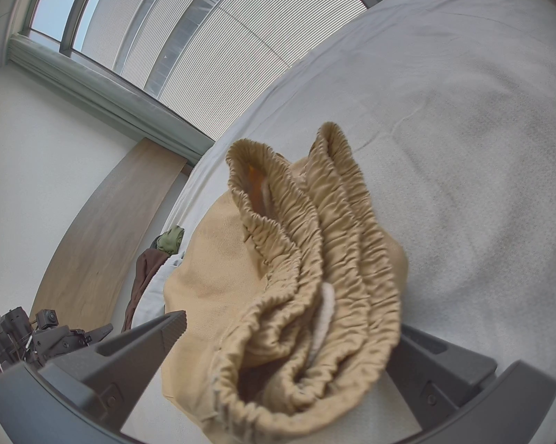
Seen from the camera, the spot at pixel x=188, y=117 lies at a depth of 42.4 inches.
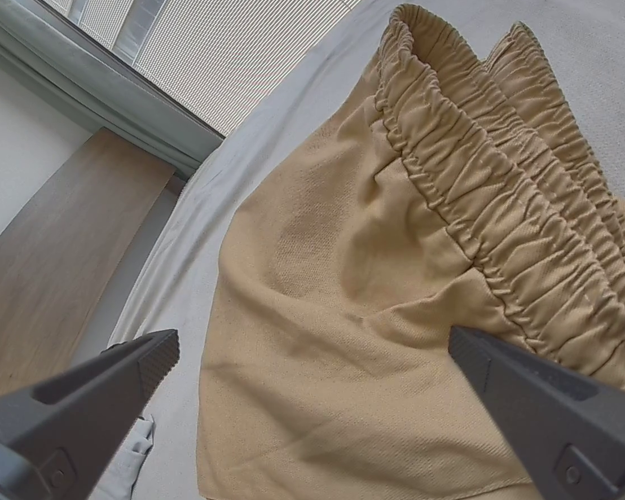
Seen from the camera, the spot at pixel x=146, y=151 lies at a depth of 44.6 inches.
